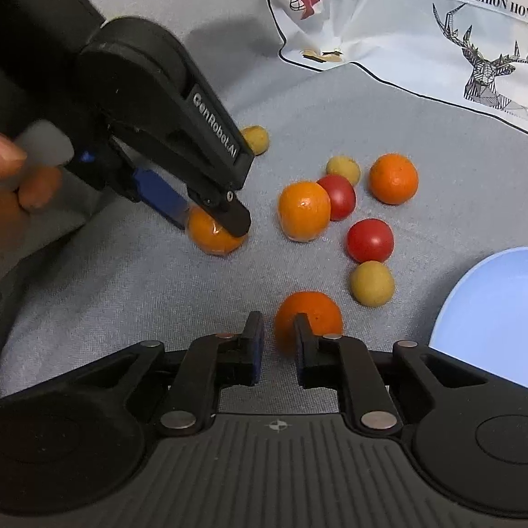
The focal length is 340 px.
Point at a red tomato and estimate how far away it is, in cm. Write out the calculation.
Position in the image: (369, 241)
Edges: (346, 240), (393, 240)
Apparent size = 393 - 346 = 47 px
Actual size ~ 3.2 cm
Distance from the camera = focal length * actual size / apparent size = 340 * 3.2 / 47 = 23.1 cm
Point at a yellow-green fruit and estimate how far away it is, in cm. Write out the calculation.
Position in the image: (372, 282)
Edges: (352, 296), (390, 273)
Apparent size = sqrt((390 - 352)**2 + (296 - 273)**2) = 44 px
Actual size ~ 2.8 cm
Distance from the camera = focal length * actual size / apparent size = 340 * 2.8 / 44 = 21.6 cm
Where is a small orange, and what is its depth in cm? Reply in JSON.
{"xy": [392, 175], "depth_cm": 24.4}
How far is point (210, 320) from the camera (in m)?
0.210
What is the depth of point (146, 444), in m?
0.048
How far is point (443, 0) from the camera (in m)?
0.355
